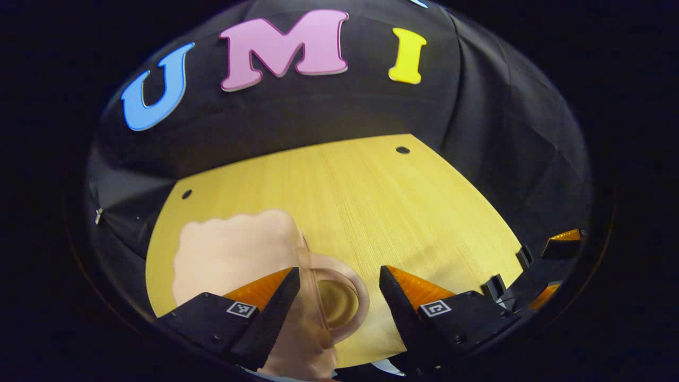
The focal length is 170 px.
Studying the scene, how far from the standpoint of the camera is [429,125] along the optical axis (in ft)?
1.572

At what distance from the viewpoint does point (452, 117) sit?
1.384 feet

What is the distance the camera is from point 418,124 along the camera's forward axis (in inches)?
18.98

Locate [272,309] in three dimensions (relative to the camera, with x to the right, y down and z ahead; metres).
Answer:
(-0.037, 0.073, 0.068)

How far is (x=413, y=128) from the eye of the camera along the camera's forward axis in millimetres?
492

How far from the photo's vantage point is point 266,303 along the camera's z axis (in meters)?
0.072

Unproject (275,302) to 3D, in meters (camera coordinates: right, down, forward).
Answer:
(-0.037, 0.072, 0.075)

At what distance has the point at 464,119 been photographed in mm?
402

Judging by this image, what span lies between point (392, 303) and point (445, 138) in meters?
0.615

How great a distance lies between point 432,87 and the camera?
363 millimetres

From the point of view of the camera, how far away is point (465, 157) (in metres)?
0.503

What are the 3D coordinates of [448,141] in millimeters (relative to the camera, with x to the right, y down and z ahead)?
(395, -215, 493)

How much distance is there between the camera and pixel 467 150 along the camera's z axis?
477 millimetres
